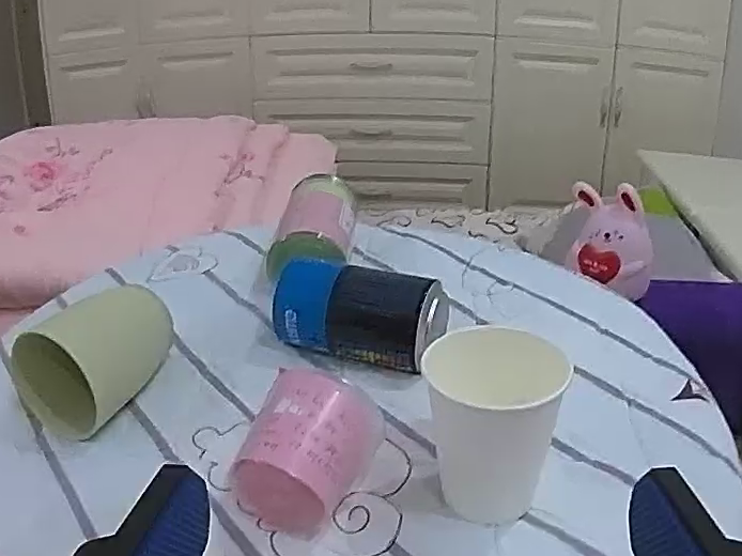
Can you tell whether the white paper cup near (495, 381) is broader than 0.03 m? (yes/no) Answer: Yes
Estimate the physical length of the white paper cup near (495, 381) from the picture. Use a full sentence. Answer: The actual length of the white paper cup near (495, 381) is close to 0.099 m.
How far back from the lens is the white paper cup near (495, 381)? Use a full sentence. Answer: The photo places the white paper cup near (495, 381) at a depth of 0.346 m.
